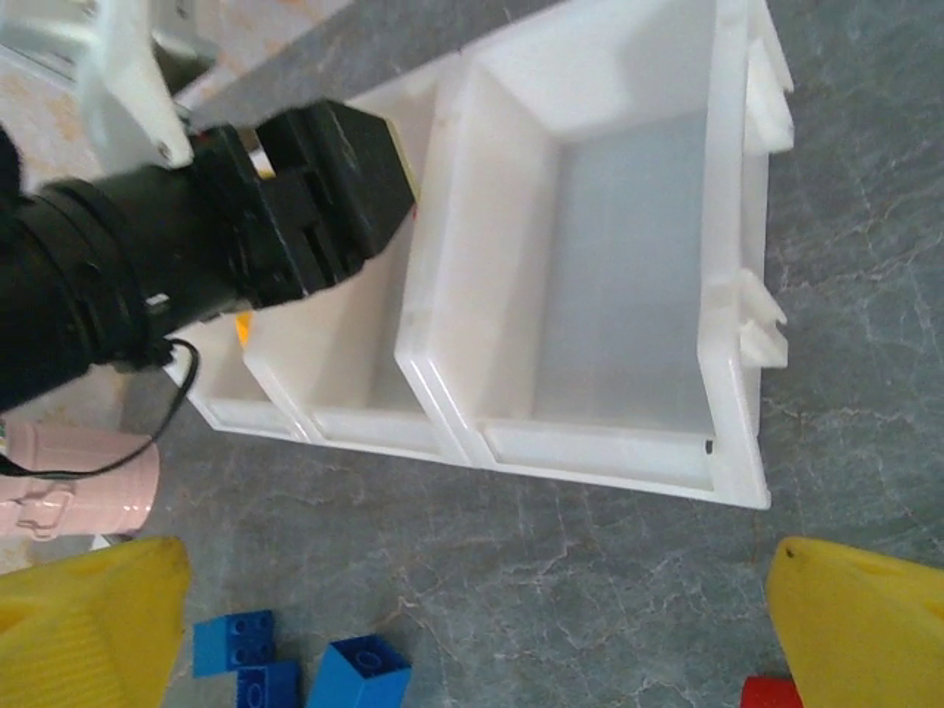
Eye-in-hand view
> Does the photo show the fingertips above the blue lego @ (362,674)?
Yes.
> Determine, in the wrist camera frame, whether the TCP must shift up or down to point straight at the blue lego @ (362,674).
Move down in the image.
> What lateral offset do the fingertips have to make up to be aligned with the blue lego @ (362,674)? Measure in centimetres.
Looks like 5.6 centimeters left.
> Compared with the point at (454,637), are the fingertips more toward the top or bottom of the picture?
The fingertips are nearer the top of the picture than the point at (454,637).
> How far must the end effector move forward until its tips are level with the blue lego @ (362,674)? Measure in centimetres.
Estimated 10.9 centimeters.
